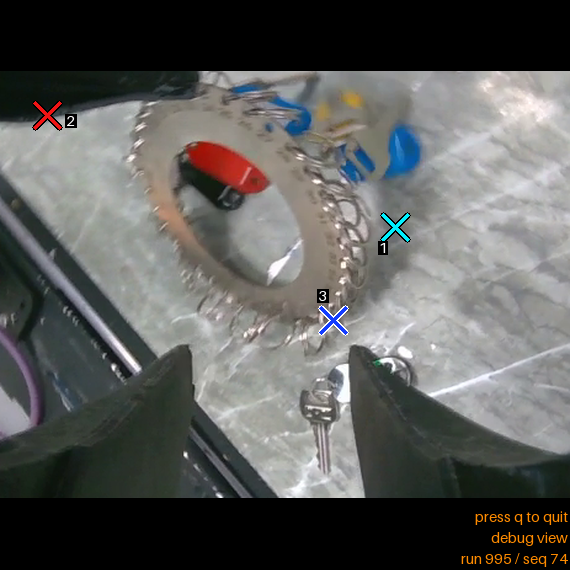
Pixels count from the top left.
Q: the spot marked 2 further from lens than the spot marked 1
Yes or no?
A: no
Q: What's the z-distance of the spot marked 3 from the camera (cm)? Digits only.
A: 27.0
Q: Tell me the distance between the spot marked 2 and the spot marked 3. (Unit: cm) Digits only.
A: 17.1
